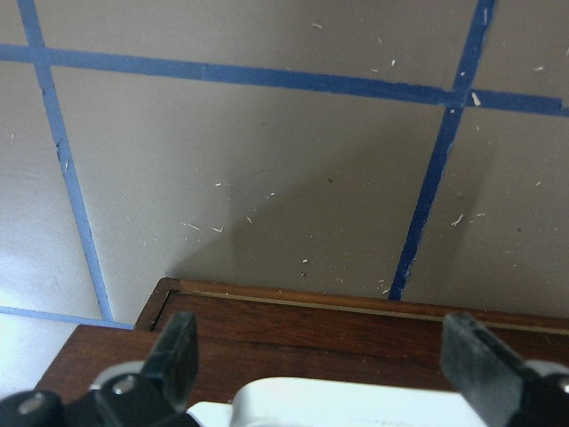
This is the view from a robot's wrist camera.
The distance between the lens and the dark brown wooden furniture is 0.29 m.
